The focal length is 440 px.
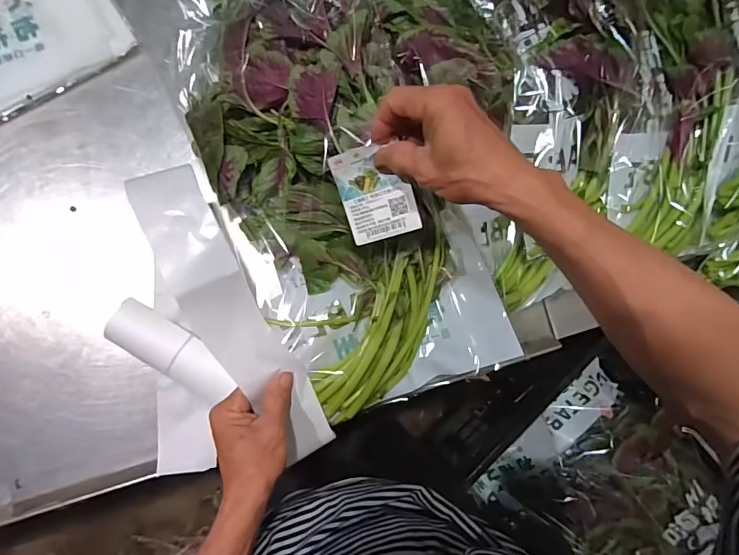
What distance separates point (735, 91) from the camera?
1.521 feet

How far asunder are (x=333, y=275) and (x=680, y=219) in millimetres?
390

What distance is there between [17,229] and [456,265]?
480 millimetres

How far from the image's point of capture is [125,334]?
47.8 centimetres

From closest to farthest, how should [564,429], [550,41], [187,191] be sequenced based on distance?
[187,191] < [550,41] < [564,429]

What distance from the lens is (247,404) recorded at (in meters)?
0.400

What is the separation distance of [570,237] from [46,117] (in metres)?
0.554

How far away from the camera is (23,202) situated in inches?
19.09

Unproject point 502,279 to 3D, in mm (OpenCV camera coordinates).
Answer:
(152, 2, 498)

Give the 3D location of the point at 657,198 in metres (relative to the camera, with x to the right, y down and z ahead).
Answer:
(0.324, -0.089, 0.491)

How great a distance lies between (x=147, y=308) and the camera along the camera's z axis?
490 mm

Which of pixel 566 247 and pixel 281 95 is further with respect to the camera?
pixel 281 95

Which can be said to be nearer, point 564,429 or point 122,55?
point 122,55

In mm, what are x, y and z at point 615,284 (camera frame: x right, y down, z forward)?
(155, 4, 275)

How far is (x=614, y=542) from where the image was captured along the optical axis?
72.2cm

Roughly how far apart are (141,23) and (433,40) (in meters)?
0.344

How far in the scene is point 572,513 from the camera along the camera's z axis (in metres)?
0.727

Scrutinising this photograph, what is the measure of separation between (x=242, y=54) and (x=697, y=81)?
49.1 cm

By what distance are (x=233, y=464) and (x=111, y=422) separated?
0.648 ft

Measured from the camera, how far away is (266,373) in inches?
16.35

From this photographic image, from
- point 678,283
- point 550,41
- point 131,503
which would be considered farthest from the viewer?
point 131,503

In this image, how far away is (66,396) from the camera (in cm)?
47.5

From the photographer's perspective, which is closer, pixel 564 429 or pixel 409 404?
pixel 564 429
